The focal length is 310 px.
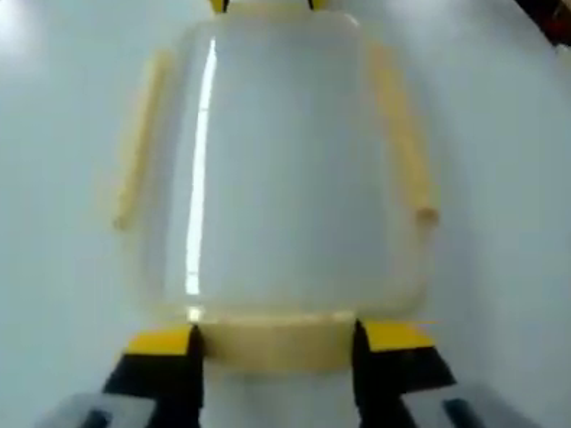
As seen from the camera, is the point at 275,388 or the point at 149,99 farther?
the point at 149,99

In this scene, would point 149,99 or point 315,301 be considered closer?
point 315,301

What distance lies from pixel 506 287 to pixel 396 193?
83 millimetres

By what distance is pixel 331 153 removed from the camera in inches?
6.10

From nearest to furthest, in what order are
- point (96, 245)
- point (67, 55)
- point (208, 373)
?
1. point (208, 373)
2. point (96, 245)
3. point (67, 55)

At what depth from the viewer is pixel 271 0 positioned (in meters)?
0.205

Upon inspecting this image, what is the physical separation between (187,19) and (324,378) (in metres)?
0.256

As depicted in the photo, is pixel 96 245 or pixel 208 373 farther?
pixel 96 245

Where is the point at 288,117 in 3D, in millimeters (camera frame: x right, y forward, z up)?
(2, 162, 53)

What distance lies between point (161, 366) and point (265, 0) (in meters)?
0.254

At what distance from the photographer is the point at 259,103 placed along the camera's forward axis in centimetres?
16.6

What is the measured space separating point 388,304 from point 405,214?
4.5 cm

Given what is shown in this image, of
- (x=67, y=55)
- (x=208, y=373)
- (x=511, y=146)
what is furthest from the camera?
(x=67, y=55)

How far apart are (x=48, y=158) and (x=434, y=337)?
246 mm

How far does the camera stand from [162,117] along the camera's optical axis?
0.533 feet

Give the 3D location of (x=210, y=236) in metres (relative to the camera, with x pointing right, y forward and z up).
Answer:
(-0.035, 0.140, -0.011)

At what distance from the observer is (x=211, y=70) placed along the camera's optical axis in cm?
17.6

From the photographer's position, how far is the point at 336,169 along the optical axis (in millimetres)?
152

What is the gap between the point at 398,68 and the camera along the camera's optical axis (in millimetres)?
178

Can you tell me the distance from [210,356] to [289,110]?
0.432 feet

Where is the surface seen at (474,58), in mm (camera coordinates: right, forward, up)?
(155, 187, 120)

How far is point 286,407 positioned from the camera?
114 millimetres

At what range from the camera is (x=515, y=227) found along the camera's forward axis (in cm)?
14.1
